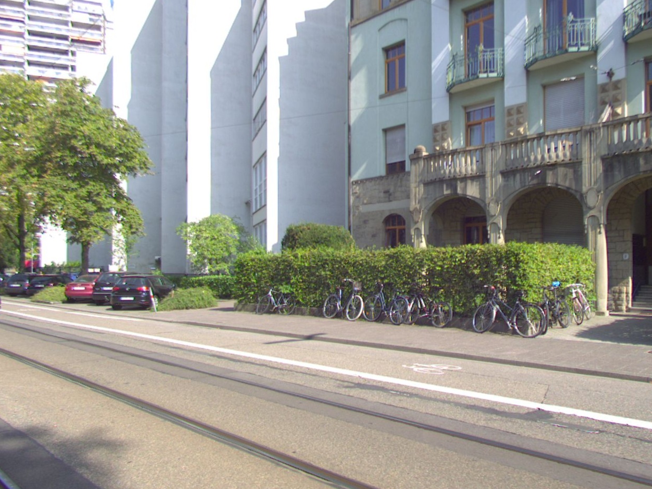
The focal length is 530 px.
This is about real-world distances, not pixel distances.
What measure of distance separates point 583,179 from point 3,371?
1364cm

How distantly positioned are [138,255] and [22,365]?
127 feet

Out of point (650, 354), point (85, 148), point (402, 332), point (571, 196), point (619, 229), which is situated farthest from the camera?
point (85, 148)

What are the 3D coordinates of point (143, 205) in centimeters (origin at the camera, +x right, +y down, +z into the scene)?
(-1528, -318, 4630)

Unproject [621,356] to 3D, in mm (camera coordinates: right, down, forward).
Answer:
(4900, 1800, 8241)

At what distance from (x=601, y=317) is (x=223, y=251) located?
2586cm

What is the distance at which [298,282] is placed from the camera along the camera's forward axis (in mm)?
16854

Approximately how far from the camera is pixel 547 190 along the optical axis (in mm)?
16235

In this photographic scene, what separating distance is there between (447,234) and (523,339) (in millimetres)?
9034

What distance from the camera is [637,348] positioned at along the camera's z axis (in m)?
8.94

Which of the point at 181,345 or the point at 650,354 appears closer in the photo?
the point at 650,354

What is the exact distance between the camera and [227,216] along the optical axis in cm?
3525

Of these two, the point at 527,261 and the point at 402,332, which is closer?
the point at 527,261

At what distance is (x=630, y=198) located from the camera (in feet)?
47.2

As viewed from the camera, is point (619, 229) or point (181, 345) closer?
point (181, 345)

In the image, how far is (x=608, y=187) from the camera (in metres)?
13.5

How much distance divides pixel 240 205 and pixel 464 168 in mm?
21199

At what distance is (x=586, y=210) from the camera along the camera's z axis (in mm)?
13865

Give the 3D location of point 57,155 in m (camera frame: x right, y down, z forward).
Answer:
(-13.92, -4.53, 29.12)

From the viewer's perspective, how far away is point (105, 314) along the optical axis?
21.1 metres

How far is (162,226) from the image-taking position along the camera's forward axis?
39.4 m

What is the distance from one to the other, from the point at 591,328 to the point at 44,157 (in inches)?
1161

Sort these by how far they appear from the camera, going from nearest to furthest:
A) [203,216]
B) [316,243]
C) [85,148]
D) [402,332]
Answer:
[402,332] < [316,243] < [85,148] < [203,216]
